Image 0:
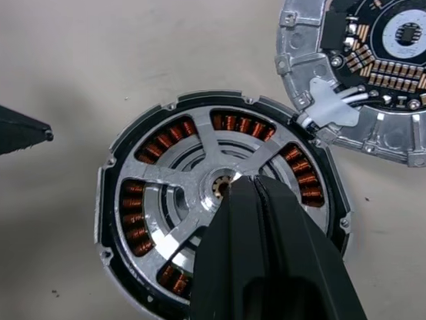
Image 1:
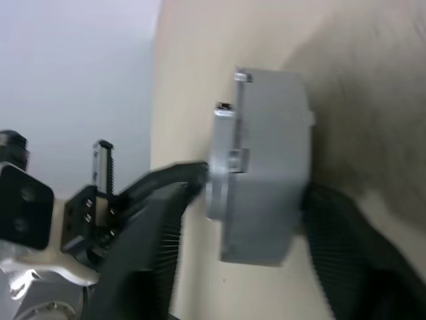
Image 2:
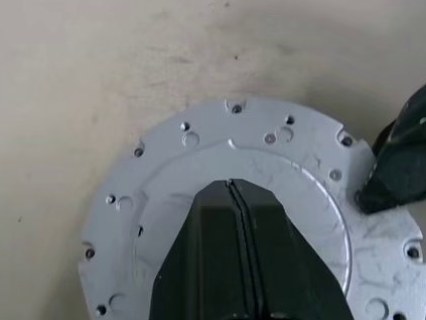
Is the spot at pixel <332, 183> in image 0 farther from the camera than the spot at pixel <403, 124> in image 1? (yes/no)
yes
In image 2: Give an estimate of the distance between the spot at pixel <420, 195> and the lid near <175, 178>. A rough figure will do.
6 cm
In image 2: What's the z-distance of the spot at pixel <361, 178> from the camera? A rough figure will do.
11 cm
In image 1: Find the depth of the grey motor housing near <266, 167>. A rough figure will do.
9 cm
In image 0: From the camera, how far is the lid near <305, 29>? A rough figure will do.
11 cm
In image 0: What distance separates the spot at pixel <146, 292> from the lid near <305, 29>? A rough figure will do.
11 cm
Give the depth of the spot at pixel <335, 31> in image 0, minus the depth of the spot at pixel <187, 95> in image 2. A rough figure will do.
-6 cm
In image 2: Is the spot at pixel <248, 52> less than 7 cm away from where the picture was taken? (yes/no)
no
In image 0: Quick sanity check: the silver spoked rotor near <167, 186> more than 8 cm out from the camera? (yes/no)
yes
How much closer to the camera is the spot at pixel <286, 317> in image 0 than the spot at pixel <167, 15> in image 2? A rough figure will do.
13 cm
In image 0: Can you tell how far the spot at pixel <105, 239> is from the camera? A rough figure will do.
10 cm
